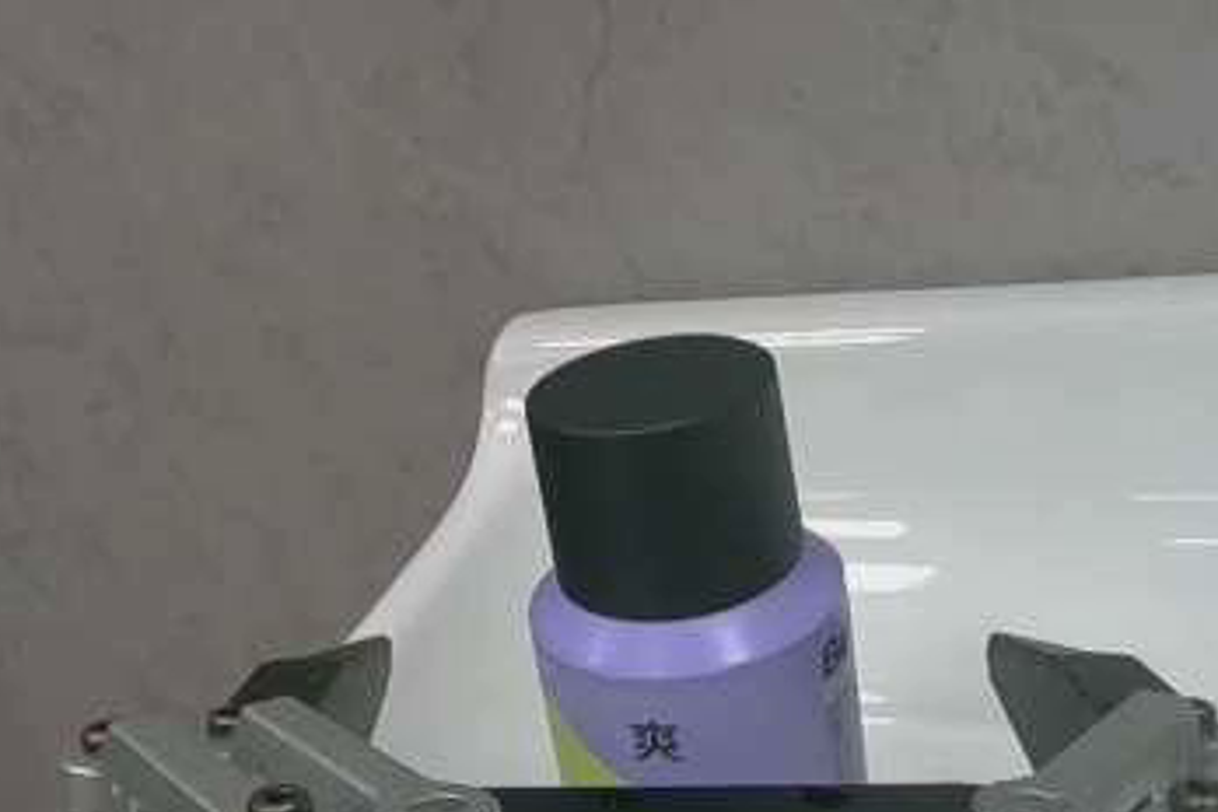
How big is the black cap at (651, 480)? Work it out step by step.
Physical size ≈ 3.2 cm
Opposite edges: (545, 500), (790, 455)
Size in pixels = √((790 − 545)² + (500 − 455)²) = 249 px
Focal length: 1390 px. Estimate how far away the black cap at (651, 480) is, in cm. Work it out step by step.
Depth = focal length × physical size / size in pixels = 1390 × 3.2 / 249 = 17.9 cm
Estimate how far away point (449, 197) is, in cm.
37.5
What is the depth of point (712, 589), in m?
0.172
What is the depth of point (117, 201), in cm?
41.0
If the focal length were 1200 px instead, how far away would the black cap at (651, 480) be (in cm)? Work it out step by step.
Depth = focal length × physical size / size in pixels = 1200 × 3.2 / 249 = 15.4 cm
